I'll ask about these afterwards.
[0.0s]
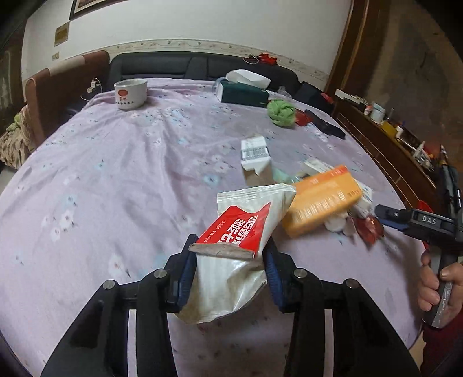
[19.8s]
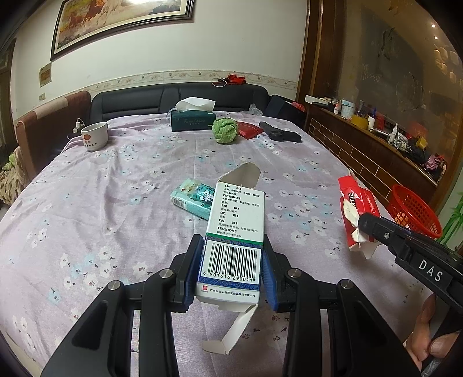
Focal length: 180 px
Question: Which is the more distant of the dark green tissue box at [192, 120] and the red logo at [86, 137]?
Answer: the dark green tissue box

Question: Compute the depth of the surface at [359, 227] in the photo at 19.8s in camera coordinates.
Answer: 0.136 metres

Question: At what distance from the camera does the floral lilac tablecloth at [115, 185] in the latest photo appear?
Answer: 0.272 metres

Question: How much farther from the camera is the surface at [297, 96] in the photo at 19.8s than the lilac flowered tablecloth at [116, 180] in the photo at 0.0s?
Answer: 1.226 metres

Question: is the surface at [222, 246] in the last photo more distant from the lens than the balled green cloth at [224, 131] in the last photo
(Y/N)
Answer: N

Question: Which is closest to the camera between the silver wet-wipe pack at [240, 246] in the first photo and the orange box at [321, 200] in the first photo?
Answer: the silver wet-wipe pack

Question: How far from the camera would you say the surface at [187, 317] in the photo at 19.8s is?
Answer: 0.133 metres

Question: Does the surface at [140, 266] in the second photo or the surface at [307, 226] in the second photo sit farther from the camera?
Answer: the surface at [307, 226] in the second photo

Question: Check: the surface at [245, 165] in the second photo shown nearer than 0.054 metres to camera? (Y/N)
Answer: N

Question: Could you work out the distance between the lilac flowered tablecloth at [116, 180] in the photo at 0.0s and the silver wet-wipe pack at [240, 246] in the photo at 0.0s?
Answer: 0.183 metres

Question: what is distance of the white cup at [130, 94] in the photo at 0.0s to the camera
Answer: 0.310 metres

